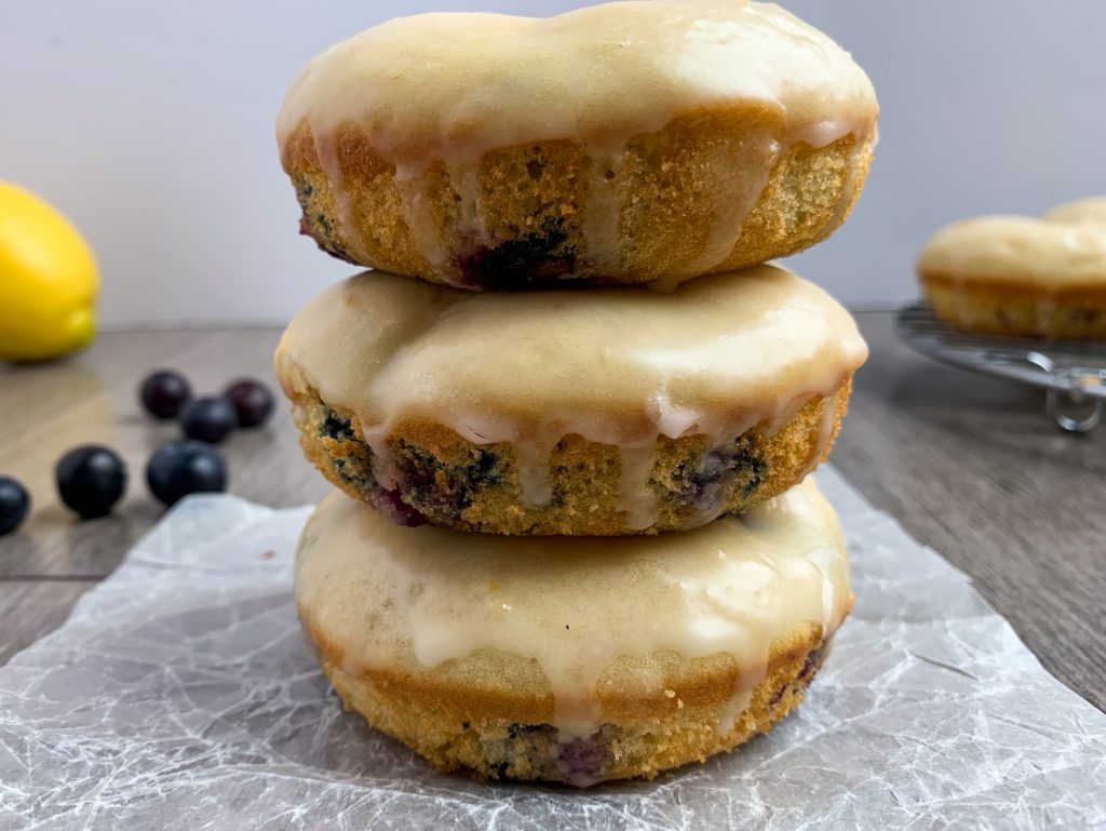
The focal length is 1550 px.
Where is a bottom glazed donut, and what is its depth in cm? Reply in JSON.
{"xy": [574, 634], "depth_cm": 20.2}
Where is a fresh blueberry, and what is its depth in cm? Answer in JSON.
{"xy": [186, 471], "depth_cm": 32.1}
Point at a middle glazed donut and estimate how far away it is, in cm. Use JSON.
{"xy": [567, 399], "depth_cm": 19.3}
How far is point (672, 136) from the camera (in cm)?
19.0
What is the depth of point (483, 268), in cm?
19.9
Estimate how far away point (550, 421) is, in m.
0.193
